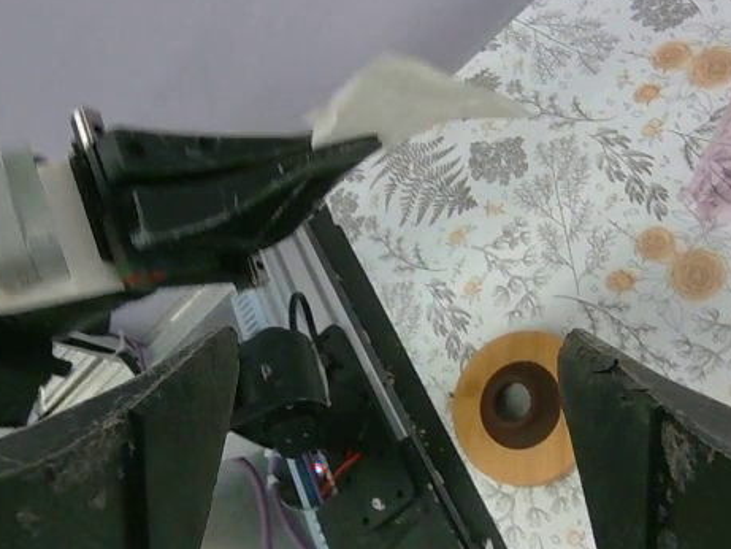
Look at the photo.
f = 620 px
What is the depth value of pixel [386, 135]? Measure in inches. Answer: Depth: 11.8 inches.
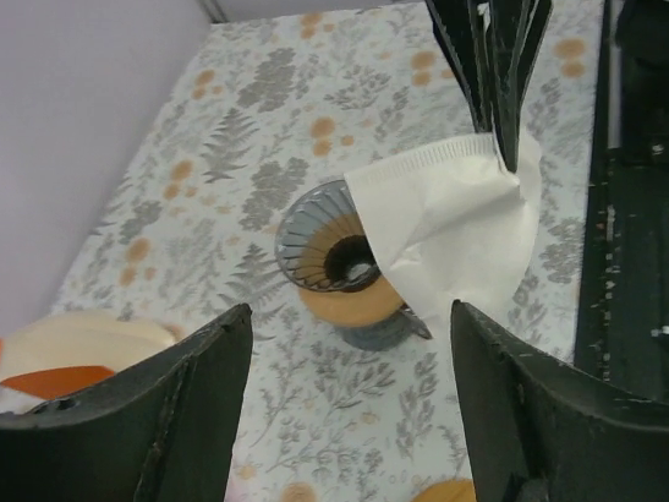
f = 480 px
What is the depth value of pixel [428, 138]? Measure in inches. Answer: Depth: 25.0 inches.
